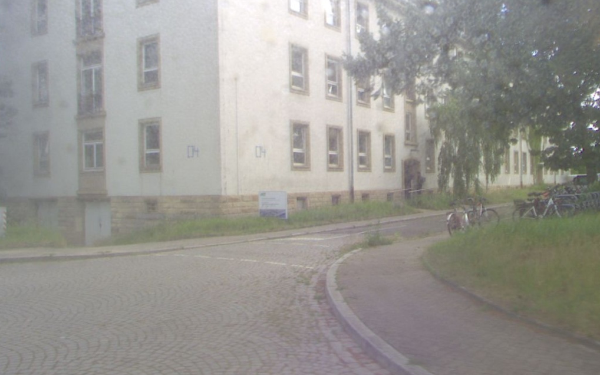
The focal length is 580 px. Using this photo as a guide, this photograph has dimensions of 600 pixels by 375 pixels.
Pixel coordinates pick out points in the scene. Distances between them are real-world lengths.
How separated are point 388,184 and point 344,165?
4980 mm

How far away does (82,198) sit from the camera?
28933mm

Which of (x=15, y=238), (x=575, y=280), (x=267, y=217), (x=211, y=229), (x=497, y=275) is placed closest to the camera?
(x=575, y=280)

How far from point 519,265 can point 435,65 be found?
454cm

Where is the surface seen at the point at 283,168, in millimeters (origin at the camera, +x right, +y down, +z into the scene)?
(-721, -827, 26125)

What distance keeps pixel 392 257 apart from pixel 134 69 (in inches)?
730

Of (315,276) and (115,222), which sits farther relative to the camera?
(115,222)

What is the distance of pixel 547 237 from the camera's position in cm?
1069

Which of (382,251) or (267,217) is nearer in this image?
(382,251)

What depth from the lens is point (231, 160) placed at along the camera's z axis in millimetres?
23439

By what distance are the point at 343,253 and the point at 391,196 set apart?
72.4 ft

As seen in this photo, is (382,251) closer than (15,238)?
Yes

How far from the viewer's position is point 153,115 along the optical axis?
83.4ft

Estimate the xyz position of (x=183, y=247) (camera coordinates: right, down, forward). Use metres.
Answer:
(-3.06, 1.52, 15.58)

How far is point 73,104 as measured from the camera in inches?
1138

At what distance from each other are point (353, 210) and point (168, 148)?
8299mm

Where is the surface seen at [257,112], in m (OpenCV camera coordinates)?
(-1.77, -3.07, 24.72)

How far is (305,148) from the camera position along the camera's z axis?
27.8 m

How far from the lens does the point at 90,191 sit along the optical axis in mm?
28033

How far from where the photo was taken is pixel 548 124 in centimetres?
2430

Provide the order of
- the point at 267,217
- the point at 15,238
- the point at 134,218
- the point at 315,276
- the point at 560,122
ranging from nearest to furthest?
the point at 315,276 → the point at 15,238 → the point at 267,217 → the point at 560,122 → the point at 134,218

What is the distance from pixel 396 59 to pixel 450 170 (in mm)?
28165

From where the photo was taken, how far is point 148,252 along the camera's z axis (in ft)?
49.2
